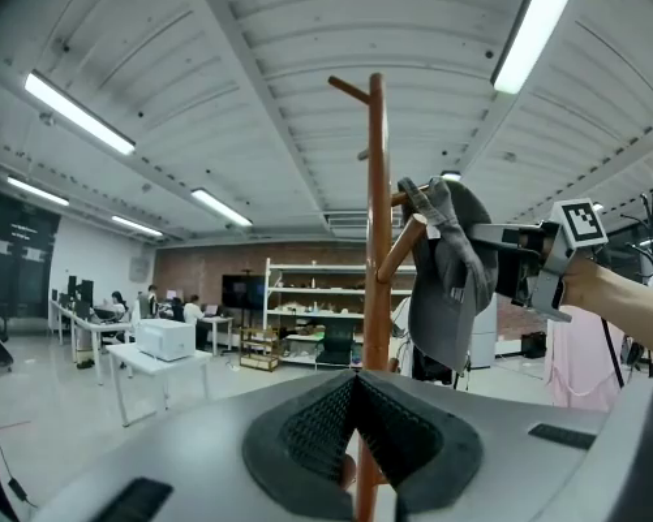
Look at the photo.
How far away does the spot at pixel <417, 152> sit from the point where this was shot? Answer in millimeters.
1928mm.
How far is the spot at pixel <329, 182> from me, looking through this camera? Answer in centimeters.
It's roughly 272.3cm from the lens.
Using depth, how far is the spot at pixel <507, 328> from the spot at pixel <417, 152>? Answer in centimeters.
Somewhere around 397.8cm.
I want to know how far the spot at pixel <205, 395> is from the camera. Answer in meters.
Roughly 1.382m from the viewpoint.
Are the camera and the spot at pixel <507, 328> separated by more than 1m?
Yes.
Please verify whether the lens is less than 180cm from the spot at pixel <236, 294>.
No.
